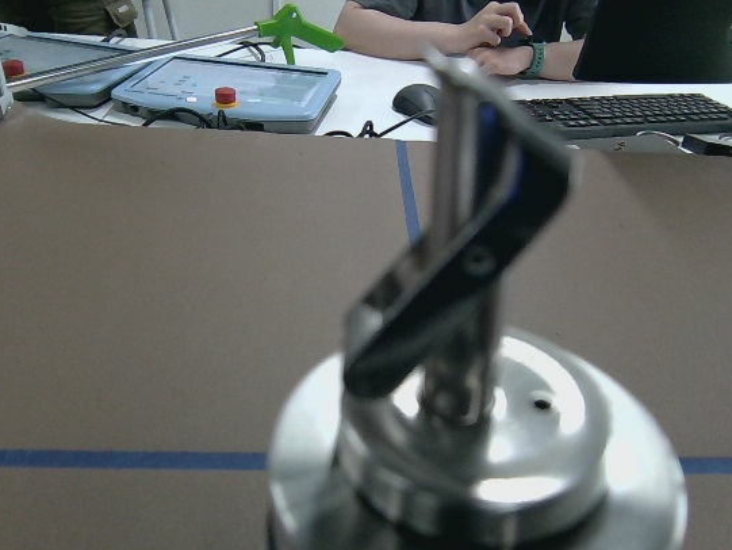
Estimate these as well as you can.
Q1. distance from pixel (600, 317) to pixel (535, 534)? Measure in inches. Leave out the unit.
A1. 10.9

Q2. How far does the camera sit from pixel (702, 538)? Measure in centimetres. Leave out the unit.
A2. 27.6

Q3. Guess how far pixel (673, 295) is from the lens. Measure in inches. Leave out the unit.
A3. 17.1

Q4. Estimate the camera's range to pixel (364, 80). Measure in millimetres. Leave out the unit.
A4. 1101

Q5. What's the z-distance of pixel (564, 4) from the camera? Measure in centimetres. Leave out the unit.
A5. 127.2

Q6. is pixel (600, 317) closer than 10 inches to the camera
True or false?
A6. False

